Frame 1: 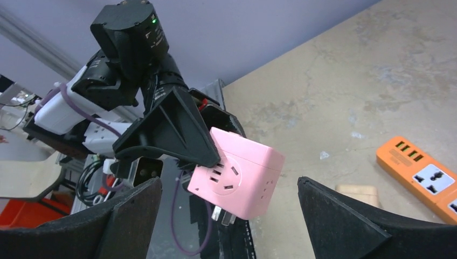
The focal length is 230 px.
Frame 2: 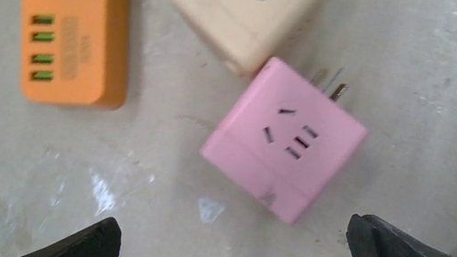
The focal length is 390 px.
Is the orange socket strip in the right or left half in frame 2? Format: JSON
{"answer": "left"}
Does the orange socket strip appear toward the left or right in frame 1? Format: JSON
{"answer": "right"}
